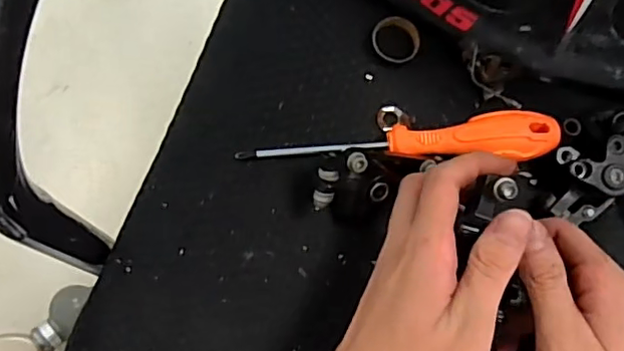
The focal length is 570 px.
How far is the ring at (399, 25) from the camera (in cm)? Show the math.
Endpoints: (370, 39), (420, 39)
Actual size ≈ 3.3 cm
Size in the image = 420 - 370 = 50 px
Distance = focal length × actual size / size in the image = 570 × 3.3 / 50 = 37.6 cm
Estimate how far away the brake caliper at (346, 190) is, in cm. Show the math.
Endpoints: (313, 191), (390, 191)
Actual size ≈ 4.7 cm
Size in the image = 390 - 313 = 77 px
Distance = focal length × actual size / size in the image = 570 × 4.7 / 77 = 34.8 cm
